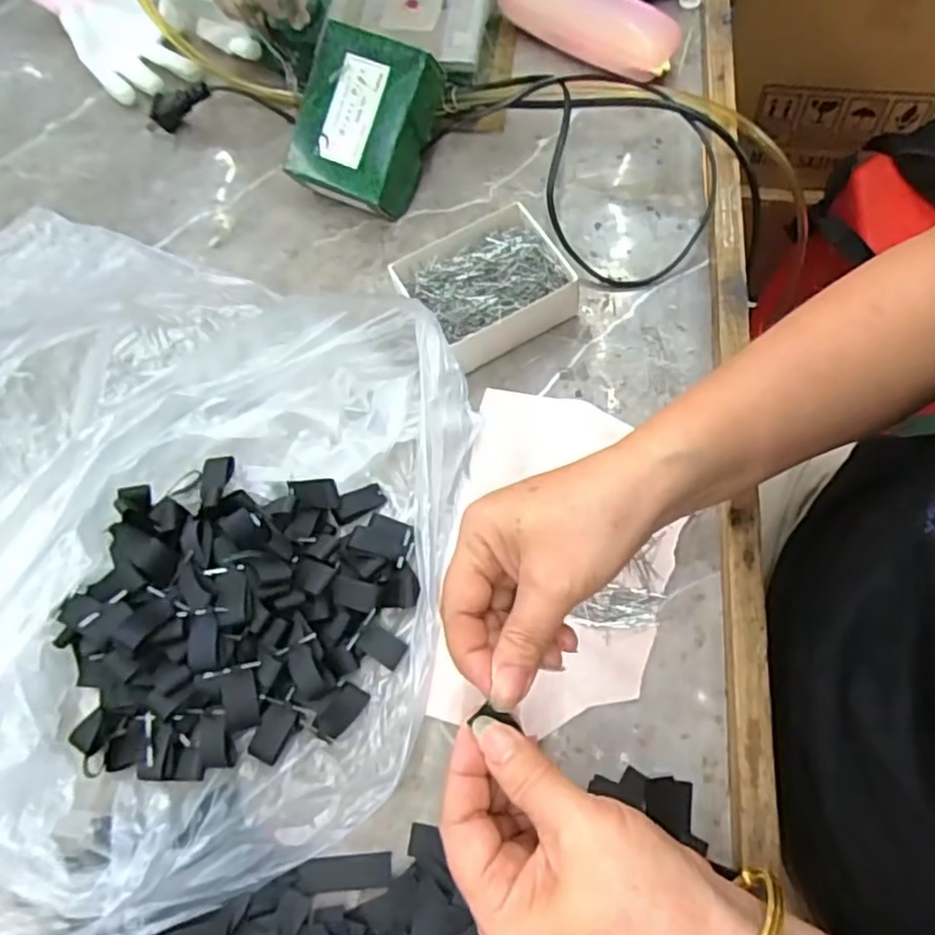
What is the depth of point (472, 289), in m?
0.420
